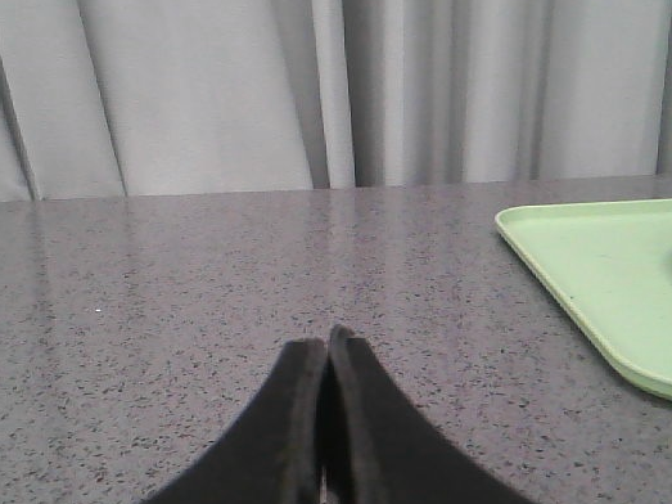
How far from the camera would you say pixel <147, 302> is? 402 mm
Would pixel <621, 251> be farther from the viewpoint than pixel <382, 79>? (Y/N) N
Pixel <667, 314> — depth? 355 mm
At what distance from the camera does pixel <215, 77> appear? 612 mm
From the camera, how far is pixel <129, 170>? 648 mm
